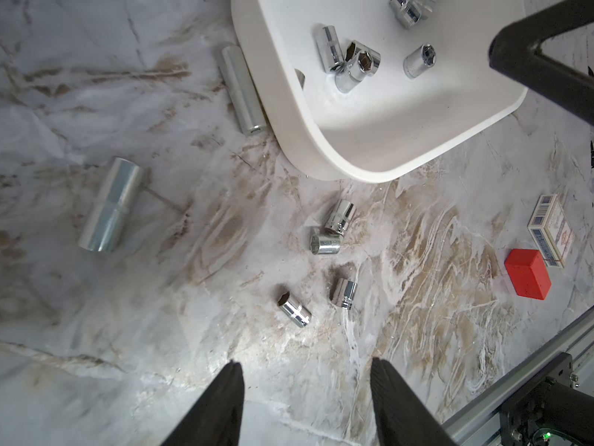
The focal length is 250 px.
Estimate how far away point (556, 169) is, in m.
0.388
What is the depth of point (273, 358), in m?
0.186
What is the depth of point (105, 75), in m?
0.139
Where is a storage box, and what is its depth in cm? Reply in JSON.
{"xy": [548, 226], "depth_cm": 34.2}
